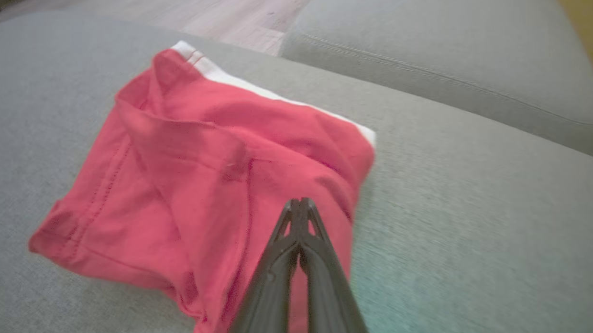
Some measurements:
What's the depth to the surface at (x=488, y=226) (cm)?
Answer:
16.2 centimetres.
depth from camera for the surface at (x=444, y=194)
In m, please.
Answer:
0.177 metres.
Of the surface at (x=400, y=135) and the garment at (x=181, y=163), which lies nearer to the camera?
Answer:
The garment at (x=181, y=163).
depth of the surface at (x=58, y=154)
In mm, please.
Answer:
189 millimetres.
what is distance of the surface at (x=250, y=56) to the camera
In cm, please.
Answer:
31.4 centimetres.
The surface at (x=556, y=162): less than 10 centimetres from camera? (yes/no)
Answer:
No.
